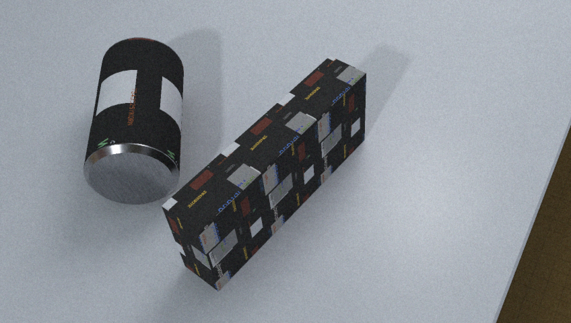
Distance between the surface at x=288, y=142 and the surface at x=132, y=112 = 12 centimetres
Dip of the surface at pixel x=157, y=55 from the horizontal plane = 36 deg
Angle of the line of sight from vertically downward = 41 deg
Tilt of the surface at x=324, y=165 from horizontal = 90 deg
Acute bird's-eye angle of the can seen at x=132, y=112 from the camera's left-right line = 86 deg
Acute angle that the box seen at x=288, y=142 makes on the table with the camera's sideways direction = 50 deg
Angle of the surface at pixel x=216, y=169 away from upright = 90 deg
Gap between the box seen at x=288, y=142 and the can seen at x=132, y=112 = 4 centimetres
